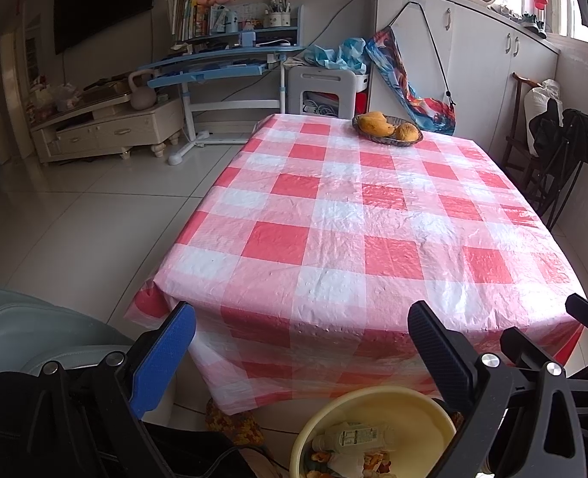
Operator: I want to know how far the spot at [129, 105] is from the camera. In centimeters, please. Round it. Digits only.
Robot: 125
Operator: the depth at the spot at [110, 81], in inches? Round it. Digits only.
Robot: 47
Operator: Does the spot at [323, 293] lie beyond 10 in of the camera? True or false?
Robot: False
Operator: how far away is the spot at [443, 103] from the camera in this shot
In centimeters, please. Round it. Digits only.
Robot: 106
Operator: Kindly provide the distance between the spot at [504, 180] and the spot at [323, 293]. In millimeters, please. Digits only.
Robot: 425
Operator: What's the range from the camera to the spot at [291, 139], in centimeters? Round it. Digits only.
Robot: 44
